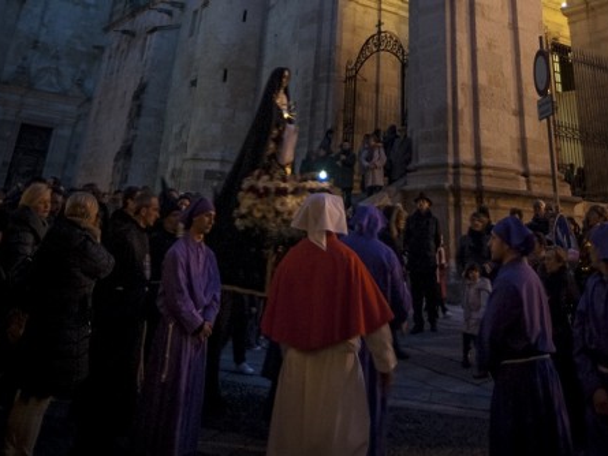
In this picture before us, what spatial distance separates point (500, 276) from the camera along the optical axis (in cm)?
253

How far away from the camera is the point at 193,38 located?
799 inches

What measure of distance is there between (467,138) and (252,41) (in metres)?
11.5

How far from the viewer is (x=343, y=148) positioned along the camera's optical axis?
36.3 feet

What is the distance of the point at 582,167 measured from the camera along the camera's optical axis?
13.2 m

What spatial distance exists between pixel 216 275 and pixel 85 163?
2455cm

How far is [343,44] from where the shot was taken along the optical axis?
571 inches

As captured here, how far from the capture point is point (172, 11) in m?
22.9

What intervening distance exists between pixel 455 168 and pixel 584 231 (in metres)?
4.11

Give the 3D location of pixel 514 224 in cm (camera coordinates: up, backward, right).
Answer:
(2, -262, 130)

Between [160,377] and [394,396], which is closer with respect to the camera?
[160,377]

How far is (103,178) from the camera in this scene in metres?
23.1

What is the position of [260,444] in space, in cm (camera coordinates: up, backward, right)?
(-152, -314, -30)

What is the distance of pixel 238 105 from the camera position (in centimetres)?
1719

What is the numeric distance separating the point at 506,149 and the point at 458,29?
295cm

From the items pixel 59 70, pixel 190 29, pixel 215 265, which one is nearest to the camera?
pixel 215 265

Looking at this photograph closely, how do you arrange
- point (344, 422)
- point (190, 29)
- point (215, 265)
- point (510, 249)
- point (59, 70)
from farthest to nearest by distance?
point (59, 70)
point (190, 29)
point (215, 265)
point (510, 249)
point (344, 422)

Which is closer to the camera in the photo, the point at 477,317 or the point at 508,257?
the point at 508,257

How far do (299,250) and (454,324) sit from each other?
5171 mm

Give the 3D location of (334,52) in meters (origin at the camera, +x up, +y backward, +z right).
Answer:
(5.72, -14.39, 1.01)

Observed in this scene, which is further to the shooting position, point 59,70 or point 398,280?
point 59,70

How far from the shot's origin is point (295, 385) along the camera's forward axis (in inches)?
89.7

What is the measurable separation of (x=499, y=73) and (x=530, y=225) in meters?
4.72
